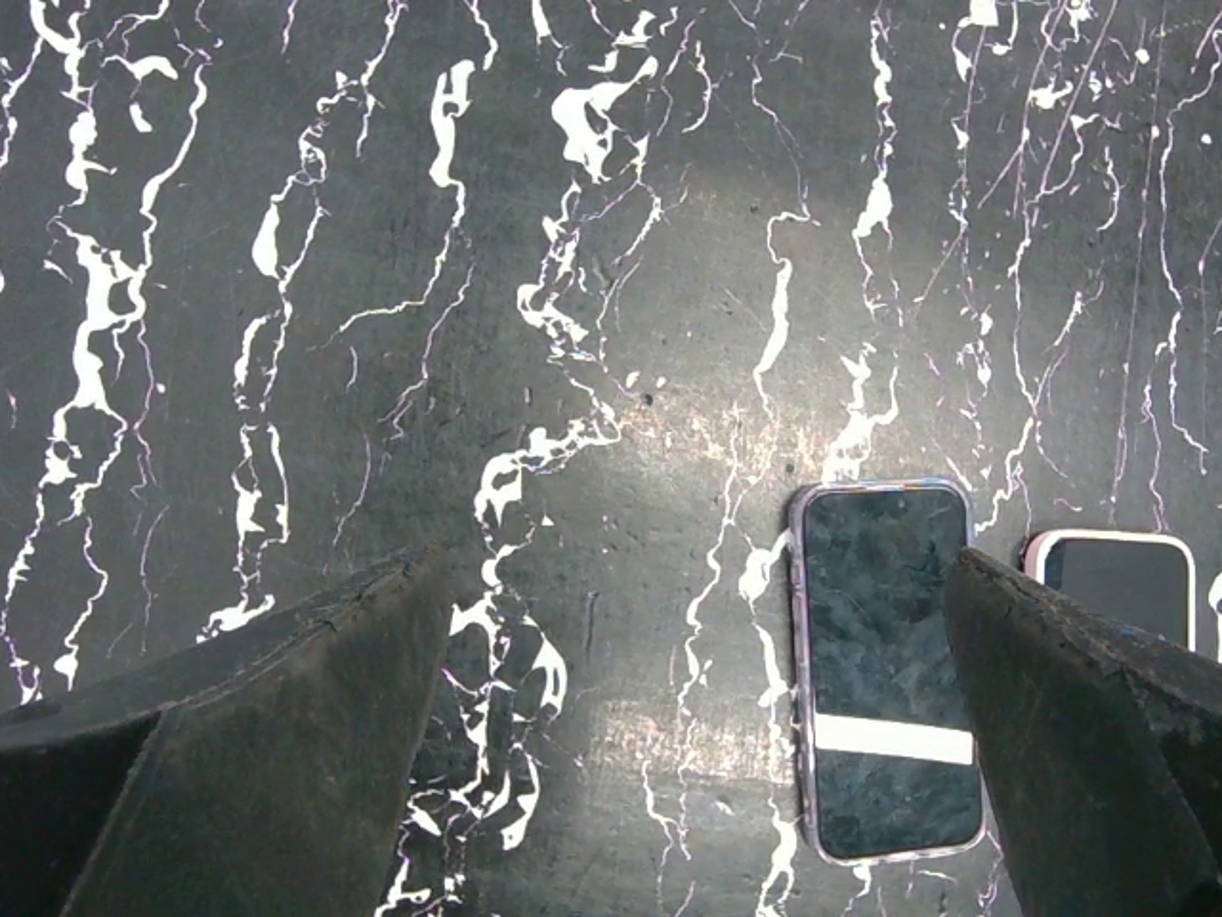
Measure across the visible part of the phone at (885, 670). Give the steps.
Actual size ≈ 14.9 cm
Endpoints: (874, 484), (897, 857)
Size in pixels = sqrt((897 - 874)^2 + (857 - 484)^2) = 374 px
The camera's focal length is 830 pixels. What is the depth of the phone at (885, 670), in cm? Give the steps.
Distance = focal length * actual size / size in pixels = 830 * 14.9 / 374 = 33.1 cm
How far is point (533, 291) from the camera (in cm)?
32.4
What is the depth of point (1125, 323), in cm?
36.7
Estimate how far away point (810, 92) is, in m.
0.35
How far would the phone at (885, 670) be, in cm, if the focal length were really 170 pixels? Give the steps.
Distance = focal length * actual size / size in pixels = 170 * 14.9 / 374 = 6.8 cm
